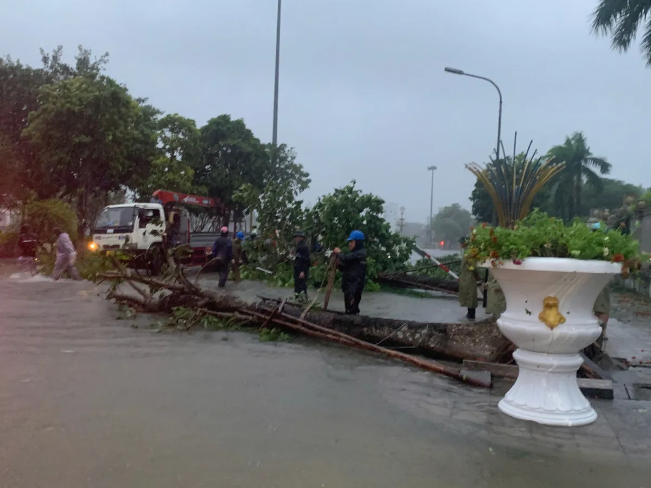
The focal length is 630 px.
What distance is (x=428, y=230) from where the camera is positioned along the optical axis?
5459 cm

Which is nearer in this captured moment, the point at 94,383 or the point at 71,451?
the point at 71,451

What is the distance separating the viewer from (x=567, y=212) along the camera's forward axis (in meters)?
42.8

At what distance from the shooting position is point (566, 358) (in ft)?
16.0

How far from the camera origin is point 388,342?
25.5 ft

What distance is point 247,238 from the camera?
20844 millimetres

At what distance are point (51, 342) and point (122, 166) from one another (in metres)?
22.8

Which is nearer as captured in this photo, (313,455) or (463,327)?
(313,455)

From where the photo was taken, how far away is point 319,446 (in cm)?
431

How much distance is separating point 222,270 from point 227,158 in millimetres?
19584

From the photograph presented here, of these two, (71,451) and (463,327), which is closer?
(71,451)

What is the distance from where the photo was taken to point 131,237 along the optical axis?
64.7 ft

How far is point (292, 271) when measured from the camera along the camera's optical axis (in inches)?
703

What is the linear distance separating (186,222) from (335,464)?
20190 millimetres

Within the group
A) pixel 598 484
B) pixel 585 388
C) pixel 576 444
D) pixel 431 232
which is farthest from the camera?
pixel 431 232

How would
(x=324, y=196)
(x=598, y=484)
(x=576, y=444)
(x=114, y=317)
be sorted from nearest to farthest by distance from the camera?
(x=598, y=484) < (x=576, y=444) < (x=114, y=317) < (x=324, y=196)

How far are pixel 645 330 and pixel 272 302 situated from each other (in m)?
6.87

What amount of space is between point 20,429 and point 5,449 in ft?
1.43

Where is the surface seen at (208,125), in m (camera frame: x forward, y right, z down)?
(35.41, -6.54, -6.63)

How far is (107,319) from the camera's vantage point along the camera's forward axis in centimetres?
999

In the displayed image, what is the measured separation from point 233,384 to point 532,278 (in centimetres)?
296

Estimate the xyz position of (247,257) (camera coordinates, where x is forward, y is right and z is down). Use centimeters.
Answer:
(1916, -236, 42)

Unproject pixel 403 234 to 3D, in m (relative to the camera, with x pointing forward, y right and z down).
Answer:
(18.73, 2.32, -0.28)
